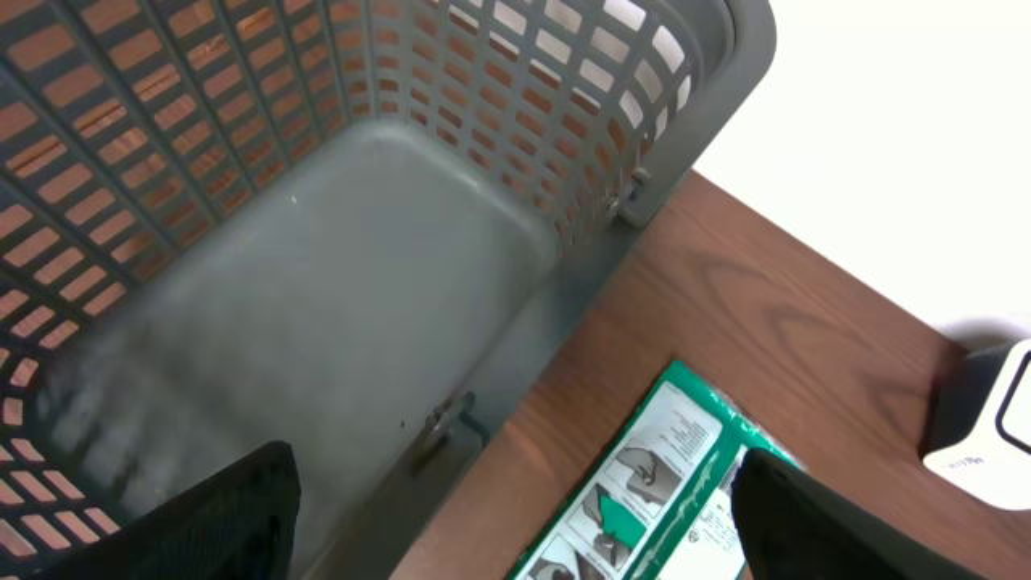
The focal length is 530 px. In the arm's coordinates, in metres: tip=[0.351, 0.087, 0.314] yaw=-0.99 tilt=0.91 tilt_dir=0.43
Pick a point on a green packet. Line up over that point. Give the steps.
Green packet: pixel (661, 474)
Spot straight below the gripper: (435, 523)
Offset right in the image ≈ 0.171 m
Offset up in the image ≈ 0.037 m
Image right, in the arm's axes = (cos(yaw), sin(yaw)) = (cos(-0.99), sin(-0.99)) = (0.549, -0.836)
Image up, in the arm's axes = (-sin(yaw), cos(yaw)) = (0.836, 0.549)
Move = offset right * image right + offset up * image up = 0.171 * (0.549, -0.836) + 0.037 * (0.836, 0.549) = (0.125, -0.123) m
Goal = tip + move = (0.351, 0.087) + (0.125, -0.123) = (0.476, -0.036) m
Distance to move = sqrt(0.125^2 + (-0.123)^2) = 0.175 m
Already lined up (within 0.02 m)? 0.175 >= 0.02, so no
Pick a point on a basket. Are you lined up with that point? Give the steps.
Basket: pixel (322, 242)
Spot straight below the gripper: (435, 523)
Offset right in the image ≈ -0.108 m
Offset up in the image ≈ 0.209 m
Image right, in the arm's axes = (cos(yaw), sin(yaw)) = (cos(-0.99), sin(-0.99)) = (0.549, -0.836)
Image up, in the arm's axes = (-sin(yaw), cos(yaw)) = (0.836, 0.549)
Move = offset right * image right + offset up * image up = -0.108 * (0.549, -0.836) + 0.209 * (0.836, 0.549) = (0.115, 0.205) m
Goal = tip + move = (0.351, 0.087) + (0.115, 0.205) = (0.466, 0.292) m
Distance to move = sqrt(0.115^2 + 0.205^2) = 0.235 m
Lined up (within 0.02 m)? 0.235 >= 0.02, so no
